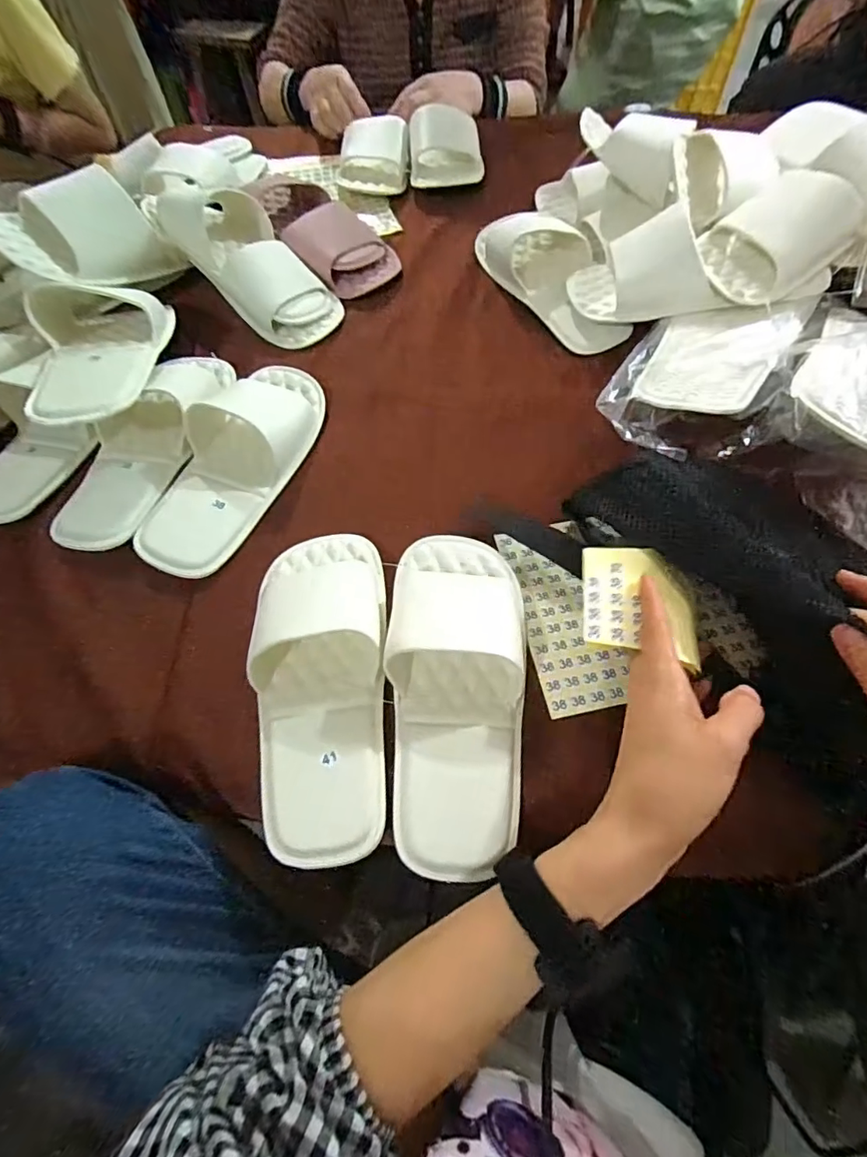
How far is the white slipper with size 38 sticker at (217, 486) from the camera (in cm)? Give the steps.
Edge pixels: (295, 368), (153, 568)
True span across the view ~ 22.1 cm
Span in the image = sqrt((295 - 153)**2 + (568 - 368)**2) = 245 px
Focal length ~ 520 px
Depth = focal length * true span / span in the image = 520 * 22.1 / 245 = 46.9 cm
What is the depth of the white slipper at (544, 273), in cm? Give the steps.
Edge pixels: (493, 221), (623, 343)
True span across the view ~ 19.7 cm
Span in the image = sqrt((623 - 493)**2 + (343 - 221)**2) = 178 px
Depth = focal length * true span / span in the image = 520 * 19.7 / 178 = 57.6 cm
